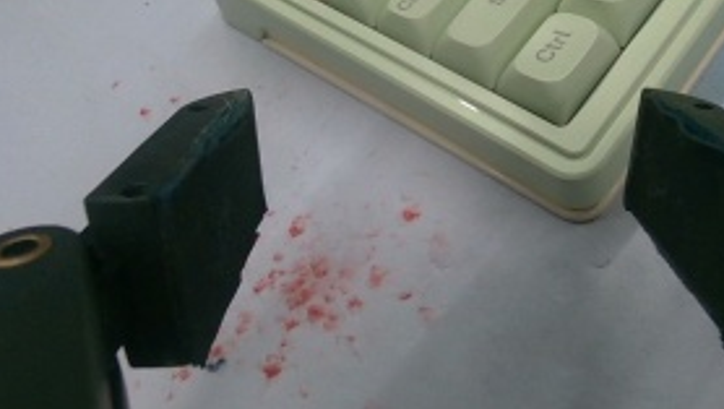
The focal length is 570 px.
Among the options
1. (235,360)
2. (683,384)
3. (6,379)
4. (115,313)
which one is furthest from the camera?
(235,360)

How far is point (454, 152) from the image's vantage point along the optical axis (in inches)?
5.65

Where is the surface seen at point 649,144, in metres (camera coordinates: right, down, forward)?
(0.051, -0.010, 0.095)

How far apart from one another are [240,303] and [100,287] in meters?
0.077

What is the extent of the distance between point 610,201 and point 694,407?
4.5cm

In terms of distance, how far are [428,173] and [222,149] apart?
0.217 ft

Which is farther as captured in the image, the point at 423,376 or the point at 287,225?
the point at 287,225

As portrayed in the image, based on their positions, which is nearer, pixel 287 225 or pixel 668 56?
pixel 668 56

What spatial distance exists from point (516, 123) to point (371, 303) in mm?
55

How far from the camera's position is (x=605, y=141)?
111 millimetres

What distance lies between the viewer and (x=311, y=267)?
0.149 m

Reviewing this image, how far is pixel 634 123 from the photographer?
4.38 inches

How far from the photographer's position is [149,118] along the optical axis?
19.8 centimetres

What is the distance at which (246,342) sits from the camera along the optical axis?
0.147 metres

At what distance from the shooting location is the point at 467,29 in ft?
0.402

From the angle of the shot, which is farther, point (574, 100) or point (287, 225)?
point (287, 225)

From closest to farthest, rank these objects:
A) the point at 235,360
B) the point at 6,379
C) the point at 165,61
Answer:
the point at 6,379
the point at 235,360
the point at 165,61

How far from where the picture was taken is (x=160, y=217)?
0.076 metres

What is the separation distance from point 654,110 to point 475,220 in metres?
0.054

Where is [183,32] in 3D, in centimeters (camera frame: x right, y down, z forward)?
(-6.6, -6.4, 21.3)

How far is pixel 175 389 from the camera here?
150 millimetres

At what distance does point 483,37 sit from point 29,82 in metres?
0.198

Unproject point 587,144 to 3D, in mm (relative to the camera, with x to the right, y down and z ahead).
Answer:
(46, -12, 110)
